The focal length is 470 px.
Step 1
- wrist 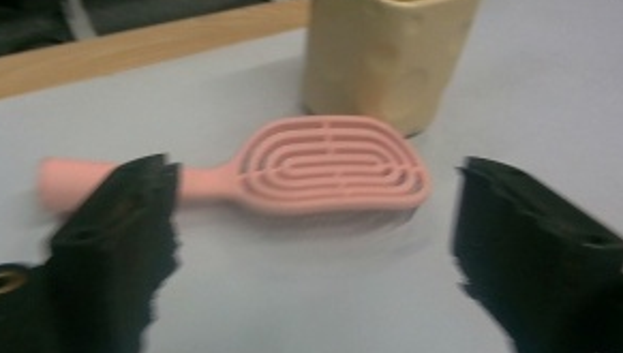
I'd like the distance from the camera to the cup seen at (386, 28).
About 10.3 in.
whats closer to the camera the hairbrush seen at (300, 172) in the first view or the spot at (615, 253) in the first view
The spot at (615, 253) in the first view.
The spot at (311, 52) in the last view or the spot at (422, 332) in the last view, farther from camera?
The spot at (311, 52) in the last view.
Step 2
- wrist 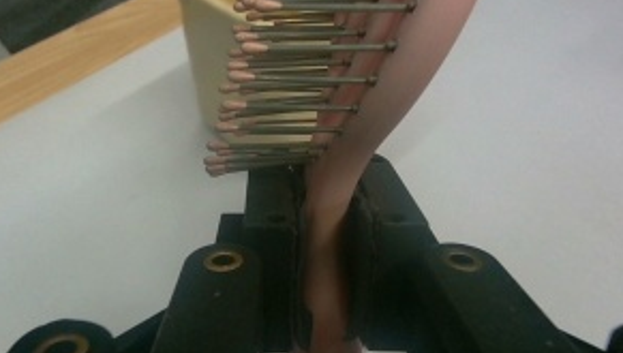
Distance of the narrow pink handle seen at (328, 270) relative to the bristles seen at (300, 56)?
About 1.6 in.
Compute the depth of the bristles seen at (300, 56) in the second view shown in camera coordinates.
About 3.3 in.
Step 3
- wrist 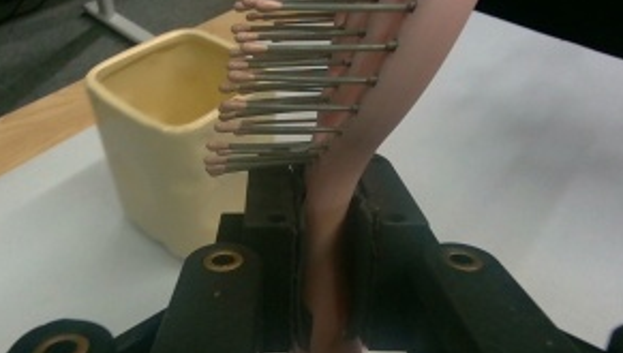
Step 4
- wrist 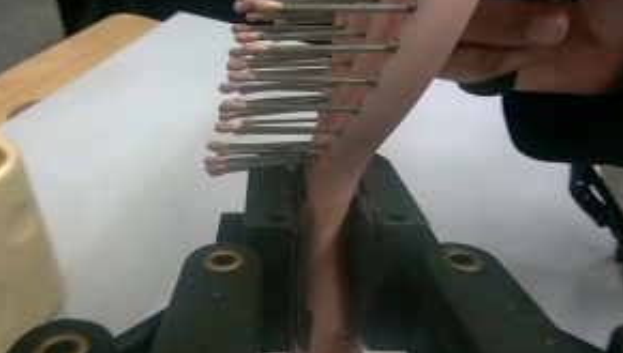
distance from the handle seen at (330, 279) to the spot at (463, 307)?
About 1.2 in.
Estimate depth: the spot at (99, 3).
About 47.4 in.
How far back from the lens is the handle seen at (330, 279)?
About 3.5 in.
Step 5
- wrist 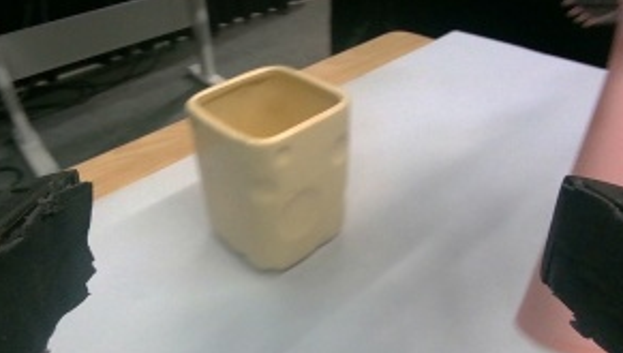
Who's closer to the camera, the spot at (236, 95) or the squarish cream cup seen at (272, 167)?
The squarish cream cup seen at (272, 167).
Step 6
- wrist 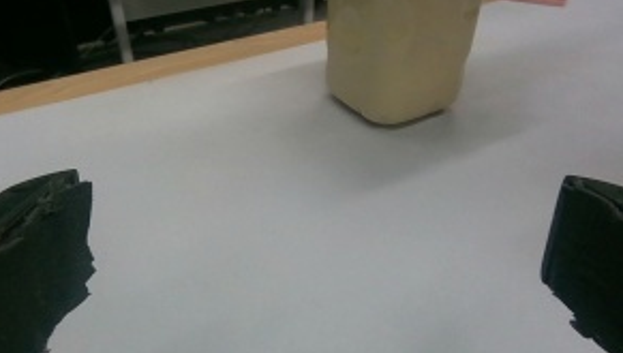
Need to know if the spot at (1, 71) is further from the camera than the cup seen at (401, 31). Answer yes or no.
Yes.
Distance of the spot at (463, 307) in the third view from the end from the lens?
About 2.5 in.
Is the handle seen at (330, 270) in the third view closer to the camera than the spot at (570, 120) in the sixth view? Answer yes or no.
Yes.
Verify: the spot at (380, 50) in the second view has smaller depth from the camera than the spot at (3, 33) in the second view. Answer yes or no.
Yes.
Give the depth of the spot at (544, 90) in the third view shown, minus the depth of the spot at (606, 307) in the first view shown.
15.6 in.
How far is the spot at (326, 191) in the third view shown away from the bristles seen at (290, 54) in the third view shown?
About 1.0 in.
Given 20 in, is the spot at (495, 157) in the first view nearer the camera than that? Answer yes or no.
Yes.
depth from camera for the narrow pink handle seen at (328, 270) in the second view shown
About 3.5 in.
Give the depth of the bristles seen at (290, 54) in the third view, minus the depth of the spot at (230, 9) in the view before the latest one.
-90.0 in.
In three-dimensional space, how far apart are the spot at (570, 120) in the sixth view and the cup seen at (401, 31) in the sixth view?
About 6.1 in.
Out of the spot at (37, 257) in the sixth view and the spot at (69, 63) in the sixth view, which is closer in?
The spot at (37, 257) in the sixth view.
